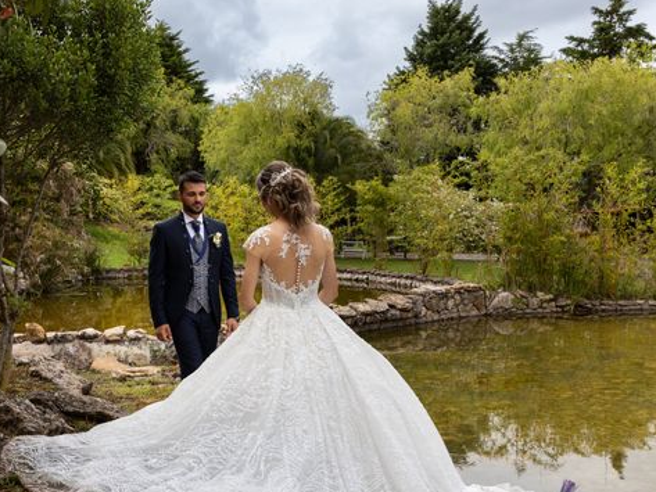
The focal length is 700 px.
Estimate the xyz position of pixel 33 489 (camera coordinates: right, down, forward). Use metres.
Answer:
(-1.34, 1.11, 3.06)

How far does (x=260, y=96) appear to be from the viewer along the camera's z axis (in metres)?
25.5

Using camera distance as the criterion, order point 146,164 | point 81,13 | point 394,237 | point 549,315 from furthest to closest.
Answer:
point 146,164 → point 394,237 → point 549,315 → point 81,13

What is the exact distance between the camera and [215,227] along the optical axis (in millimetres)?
4947

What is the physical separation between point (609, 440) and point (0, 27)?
5.55 metres

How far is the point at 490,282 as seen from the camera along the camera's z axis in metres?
15.0

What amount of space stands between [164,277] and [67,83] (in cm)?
148

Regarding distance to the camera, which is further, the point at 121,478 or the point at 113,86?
the point at 113,86

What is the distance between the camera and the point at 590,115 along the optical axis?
2242 centimetres

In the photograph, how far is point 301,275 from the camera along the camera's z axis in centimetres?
399

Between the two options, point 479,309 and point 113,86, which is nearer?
point 113,86

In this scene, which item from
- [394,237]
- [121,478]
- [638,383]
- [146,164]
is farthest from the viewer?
[146,164]

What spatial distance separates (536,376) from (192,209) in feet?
17.4

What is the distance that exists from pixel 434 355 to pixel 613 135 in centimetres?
1569

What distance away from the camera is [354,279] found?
18562 mm

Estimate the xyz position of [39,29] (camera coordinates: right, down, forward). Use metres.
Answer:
(-2.04, -1.53, 4.90)

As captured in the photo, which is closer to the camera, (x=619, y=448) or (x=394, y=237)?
(x=619, y=448)

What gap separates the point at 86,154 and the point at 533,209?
10.6m

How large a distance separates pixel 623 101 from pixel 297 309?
21165mm

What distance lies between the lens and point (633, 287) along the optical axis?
48.1 ft

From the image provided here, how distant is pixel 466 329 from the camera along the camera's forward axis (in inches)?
474

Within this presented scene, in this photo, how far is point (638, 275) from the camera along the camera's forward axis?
14.9 metres

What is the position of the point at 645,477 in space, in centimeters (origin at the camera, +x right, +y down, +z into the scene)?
(231, 169, 517)
